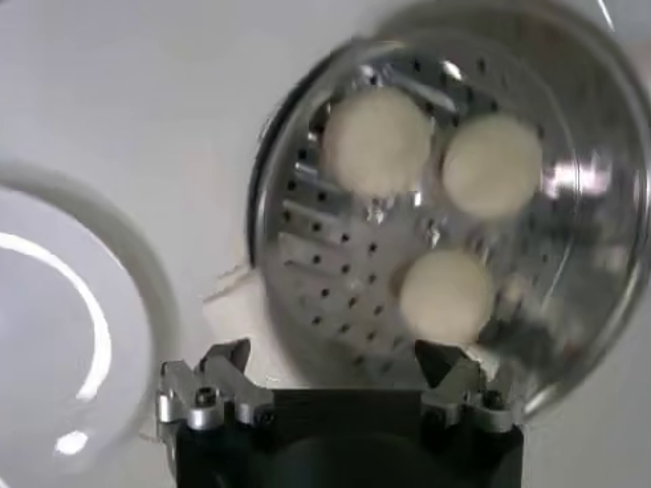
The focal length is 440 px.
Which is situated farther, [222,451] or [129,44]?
[129,44]

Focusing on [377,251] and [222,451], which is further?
[377,251]

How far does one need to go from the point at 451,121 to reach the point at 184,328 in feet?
1.078

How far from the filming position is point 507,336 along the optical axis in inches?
15.09

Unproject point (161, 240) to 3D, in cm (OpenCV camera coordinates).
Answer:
(-16.5, -0.3, 43.6)

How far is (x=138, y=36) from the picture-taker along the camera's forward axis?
1.302ft

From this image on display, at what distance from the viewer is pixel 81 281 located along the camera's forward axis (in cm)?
41.7

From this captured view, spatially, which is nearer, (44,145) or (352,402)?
(352,402)

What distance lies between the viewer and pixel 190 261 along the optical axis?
1.471 ft

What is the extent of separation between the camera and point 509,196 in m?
0.322

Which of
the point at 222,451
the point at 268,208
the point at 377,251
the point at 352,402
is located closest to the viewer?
the point at 222,451

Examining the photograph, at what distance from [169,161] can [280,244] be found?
174 millimetres

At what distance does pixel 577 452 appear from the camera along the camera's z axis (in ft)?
2.130

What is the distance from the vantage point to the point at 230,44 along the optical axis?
1.375 feet

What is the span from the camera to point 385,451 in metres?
0.134

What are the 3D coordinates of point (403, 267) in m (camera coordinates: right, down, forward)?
(0.063, 0.019, 0.357)

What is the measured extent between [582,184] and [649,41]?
313 millimetres

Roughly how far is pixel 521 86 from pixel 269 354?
278mm

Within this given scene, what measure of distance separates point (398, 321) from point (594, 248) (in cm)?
17.1

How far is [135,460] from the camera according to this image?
472 mm

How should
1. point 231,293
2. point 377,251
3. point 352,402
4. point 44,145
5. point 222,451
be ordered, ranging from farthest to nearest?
point 44,145 → point 377,251 → point 231,293 → point 352,402 → point 222,451

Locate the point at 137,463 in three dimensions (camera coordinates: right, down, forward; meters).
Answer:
(-0.208, 0.242, 0.473)

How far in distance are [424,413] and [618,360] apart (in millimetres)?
604
